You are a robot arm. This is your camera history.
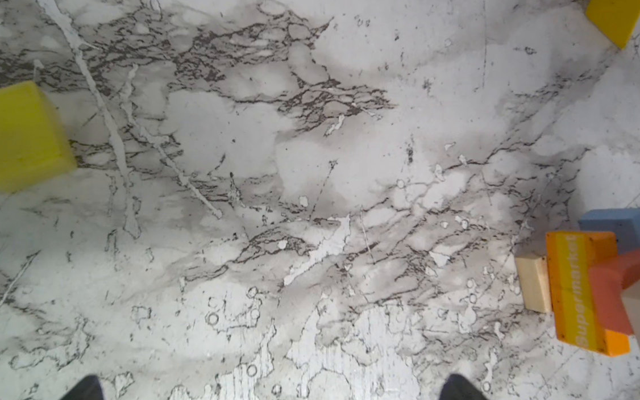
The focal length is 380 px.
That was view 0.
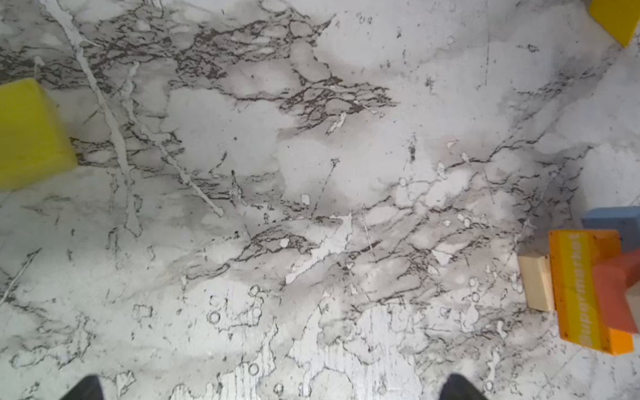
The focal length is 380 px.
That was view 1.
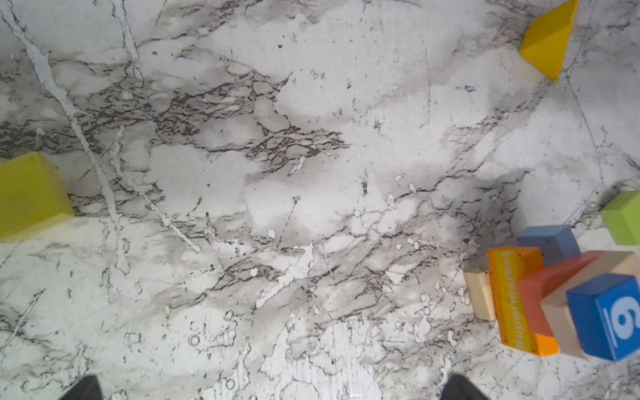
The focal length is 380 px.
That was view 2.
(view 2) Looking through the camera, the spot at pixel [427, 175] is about 278 mm away.
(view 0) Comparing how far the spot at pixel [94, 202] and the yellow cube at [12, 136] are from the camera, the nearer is the yellow cube at [12, 136].
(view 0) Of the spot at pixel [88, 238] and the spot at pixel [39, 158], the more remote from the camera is the spot at pixel [88, 238].
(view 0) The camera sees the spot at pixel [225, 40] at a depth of 188 mm.
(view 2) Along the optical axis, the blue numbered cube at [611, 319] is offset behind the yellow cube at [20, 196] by 47 mm.
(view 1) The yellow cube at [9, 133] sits 124 mm from the camera.
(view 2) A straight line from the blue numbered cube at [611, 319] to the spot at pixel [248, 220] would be 184 mm long.
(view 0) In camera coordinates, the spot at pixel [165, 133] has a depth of 174 mm.
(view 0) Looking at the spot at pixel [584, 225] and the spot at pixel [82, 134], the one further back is the spot at pixel [584, 225].
